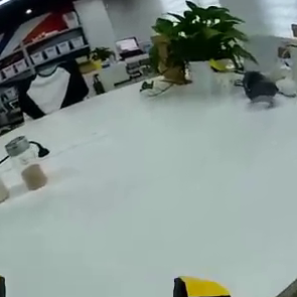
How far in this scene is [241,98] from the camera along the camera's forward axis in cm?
69.7

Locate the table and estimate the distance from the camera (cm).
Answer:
(172,185), 36.2 cm

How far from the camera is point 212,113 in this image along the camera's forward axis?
61.3 centimetres

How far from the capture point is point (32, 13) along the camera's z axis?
3.80 metres

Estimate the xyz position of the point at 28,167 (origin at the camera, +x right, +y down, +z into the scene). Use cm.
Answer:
(-26.3, 3.7, 41.4)

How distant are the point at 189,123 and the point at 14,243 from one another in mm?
508

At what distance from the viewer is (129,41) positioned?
3091mm

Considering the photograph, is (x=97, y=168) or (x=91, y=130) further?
(x=91, y=130)

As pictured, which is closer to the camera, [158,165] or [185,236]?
[185,236]

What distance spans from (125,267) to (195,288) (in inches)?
6.85

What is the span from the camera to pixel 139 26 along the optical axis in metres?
4.62

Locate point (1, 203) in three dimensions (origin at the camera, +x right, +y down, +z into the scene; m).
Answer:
(-0.349, 0.126, 0.405)

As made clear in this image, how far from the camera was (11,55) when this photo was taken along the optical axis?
153.89 inches

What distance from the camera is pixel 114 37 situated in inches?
178.00

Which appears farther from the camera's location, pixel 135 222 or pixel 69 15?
pixel 69 15

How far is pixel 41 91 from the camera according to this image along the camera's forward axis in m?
1.16

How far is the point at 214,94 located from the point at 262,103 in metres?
0.19

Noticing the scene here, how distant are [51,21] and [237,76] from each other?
494.9 centimetres
